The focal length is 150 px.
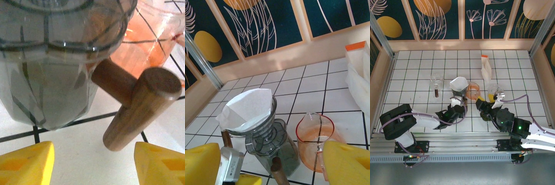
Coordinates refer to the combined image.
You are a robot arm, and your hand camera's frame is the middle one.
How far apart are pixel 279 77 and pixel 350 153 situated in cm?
64.0

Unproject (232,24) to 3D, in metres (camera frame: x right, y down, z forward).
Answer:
(-0.203, -0.311, 0.680)

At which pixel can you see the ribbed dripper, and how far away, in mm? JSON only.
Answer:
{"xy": [266, 122], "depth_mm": 244}

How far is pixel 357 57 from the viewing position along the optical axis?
387 mm

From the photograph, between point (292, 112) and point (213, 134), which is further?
point (213, 134)

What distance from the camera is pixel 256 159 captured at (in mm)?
398

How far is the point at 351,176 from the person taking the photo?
64 millimetres

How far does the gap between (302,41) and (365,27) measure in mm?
221

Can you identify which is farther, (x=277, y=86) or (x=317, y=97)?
(x=277, y=86)

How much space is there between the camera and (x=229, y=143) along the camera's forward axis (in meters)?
0.412

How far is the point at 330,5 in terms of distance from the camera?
21.12 inches

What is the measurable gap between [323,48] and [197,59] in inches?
26.40

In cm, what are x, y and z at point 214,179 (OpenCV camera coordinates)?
(-3.6, 5.0, 8.3)

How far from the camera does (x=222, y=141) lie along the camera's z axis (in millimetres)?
503

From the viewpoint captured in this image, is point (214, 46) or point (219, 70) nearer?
point (214, 46)

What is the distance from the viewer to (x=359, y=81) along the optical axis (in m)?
0.352

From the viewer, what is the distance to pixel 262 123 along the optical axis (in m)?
0.240

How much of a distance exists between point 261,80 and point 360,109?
0.469 m
